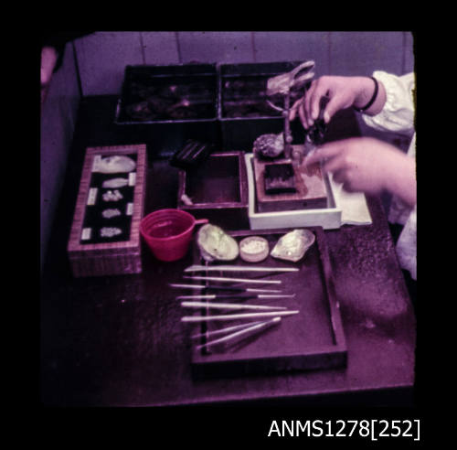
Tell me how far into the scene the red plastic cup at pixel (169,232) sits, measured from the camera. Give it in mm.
1383 millimetres
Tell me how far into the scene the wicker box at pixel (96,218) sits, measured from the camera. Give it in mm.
1378 millimetres
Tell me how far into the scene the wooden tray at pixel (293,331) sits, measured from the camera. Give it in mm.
1228 millimetres
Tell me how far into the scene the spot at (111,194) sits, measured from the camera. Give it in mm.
1423 millimetres
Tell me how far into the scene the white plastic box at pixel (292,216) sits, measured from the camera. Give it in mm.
1390 millimetres
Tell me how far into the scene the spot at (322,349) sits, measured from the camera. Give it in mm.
1182 millimetres
